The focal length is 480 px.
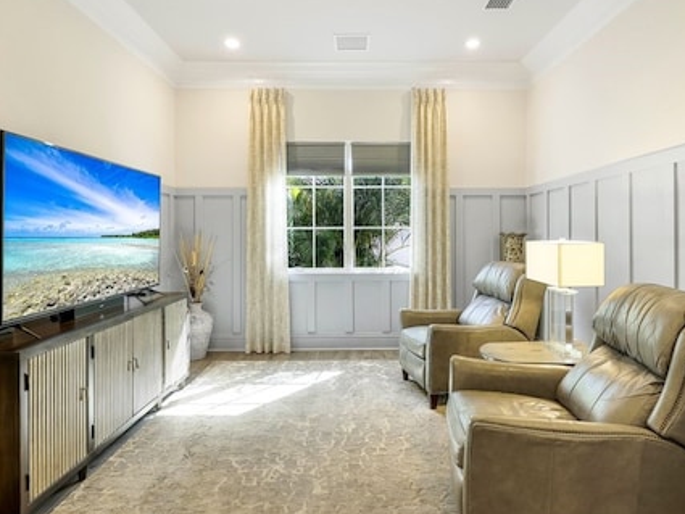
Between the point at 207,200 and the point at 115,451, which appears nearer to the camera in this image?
the point at 115,451

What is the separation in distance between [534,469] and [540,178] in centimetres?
382

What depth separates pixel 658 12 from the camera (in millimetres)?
2904

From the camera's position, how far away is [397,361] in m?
4.87

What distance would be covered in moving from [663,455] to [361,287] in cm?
388

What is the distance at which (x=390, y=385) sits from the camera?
13.5ft

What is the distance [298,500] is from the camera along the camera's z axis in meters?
2.39

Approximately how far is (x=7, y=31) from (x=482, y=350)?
10.9 ft

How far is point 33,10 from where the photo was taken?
291cm

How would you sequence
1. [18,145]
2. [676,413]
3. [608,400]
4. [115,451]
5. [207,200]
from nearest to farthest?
1. [676,413]
2. [608,400]
3. [18,145]
4. [115,451]
5. [207,200]

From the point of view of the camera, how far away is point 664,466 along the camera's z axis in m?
1.60

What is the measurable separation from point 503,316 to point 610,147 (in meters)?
1.50

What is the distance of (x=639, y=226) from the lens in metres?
3.15

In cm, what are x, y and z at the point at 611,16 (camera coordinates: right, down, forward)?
(199, -178, 345)

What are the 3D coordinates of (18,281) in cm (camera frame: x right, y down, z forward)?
(-156, 11, 238)

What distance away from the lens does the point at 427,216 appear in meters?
5.15

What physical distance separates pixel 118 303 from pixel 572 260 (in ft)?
9.81

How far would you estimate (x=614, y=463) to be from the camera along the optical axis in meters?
1.63

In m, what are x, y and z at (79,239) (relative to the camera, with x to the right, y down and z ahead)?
(-1.53, -0.11, 2.87)

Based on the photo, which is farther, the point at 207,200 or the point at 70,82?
the point at 207,200

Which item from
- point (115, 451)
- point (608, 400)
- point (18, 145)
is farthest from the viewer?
point (115, 451)

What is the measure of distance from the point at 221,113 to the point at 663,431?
4.87 meters

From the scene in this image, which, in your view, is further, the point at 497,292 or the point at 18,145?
the point at 497,292
